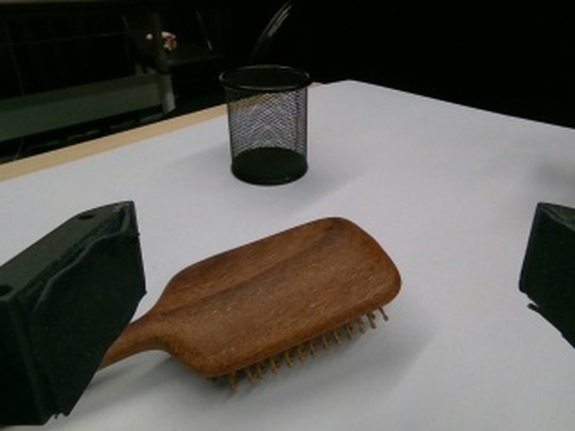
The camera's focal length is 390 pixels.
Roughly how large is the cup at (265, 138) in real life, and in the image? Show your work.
True size ≈ 12.6 cm
Endpoints: (265, 65), (265, 184)
Size in pixels = 184 - 65 = 119 px
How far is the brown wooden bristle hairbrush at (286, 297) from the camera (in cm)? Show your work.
True size ≈ 13.7 cm
Endpoints: (151, 350), (389, 257)
Size in pixels = √((389 - 151)² + (350 - 257)²) = 256 px
Distance from the camera = focal length × true size / size in pixels = 390 × 13.7 / 256 = 20.9 cm
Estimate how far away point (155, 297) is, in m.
0.26
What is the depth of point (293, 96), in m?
0.36
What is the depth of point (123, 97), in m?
1.72
